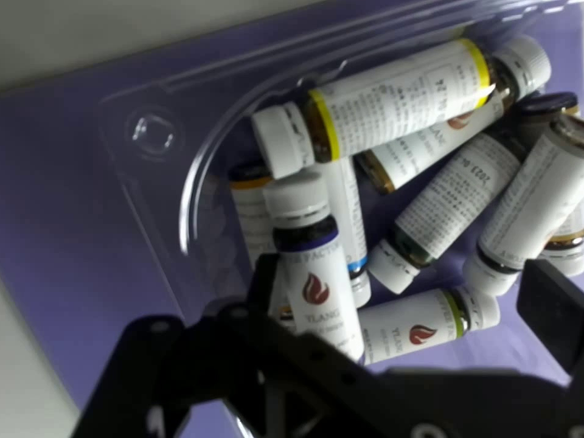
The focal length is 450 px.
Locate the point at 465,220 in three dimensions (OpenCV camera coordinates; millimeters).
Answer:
(69, 1, 174)

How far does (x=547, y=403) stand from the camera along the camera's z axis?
8.4 cm

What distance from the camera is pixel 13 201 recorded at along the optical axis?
0.591ft

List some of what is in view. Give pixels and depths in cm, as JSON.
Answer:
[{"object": "navy-banded bottle", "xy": [317, 280], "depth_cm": 15.4}, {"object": "green-banded bottle", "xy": [414, 325], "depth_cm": 19.0}, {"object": "yellow-banded bottle", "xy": [402, 98], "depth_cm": 13.4}]

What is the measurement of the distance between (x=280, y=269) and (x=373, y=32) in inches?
3.86

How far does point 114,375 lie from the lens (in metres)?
0.09

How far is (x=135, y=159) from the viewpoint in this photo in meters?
0.18

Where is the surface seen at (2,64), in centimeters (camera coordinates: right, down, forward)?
(-10.2, -5.5, 16.6)

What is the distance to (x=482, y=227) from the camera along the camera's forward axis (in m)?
0.19

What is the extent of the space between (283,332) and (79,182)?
11.8 centimetres

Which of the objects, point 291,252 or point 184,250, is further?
point 184,250

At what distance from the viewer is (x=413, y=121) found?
5.46 inches

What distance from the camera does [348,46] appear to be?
0.564ft

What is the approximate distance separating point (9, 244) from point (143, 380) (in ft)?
0.42

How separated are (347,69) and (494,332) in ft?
0.48

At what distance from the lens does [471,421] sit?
8.1 centimetres

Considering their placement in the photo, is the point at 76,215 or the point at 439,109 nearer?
the point at 439,109

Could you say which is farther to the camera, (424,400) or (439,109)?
(439,109)
